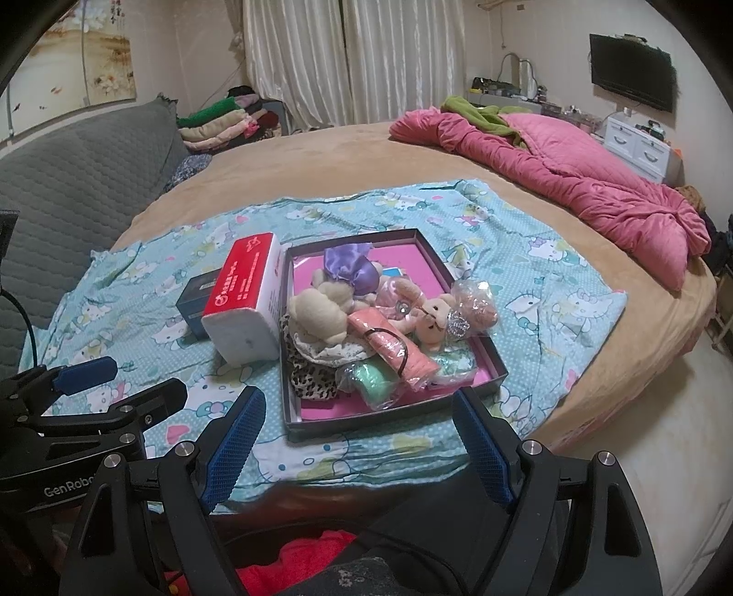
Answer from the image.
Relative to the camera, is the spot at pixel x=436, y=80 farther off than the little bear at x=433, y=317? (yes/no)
yes

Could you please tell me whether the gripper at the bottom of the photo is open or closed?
It is open.

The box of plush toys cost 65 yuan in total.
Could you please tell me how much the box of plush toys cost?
65 yuan

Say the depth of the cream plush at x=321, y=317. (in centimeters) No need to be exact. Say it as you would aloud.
twenty-six centimetres

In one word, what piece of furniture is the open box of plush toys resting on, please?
Bed

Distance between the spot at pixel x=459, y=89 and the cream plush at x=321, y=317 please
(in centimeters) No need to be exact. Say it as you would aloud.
three hundred forty-two centimetres

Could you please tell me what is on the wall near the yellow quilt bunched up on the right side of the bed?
The bunched-up quilt is actually pink, not yellow, and a flat black TV is on the wall near it.

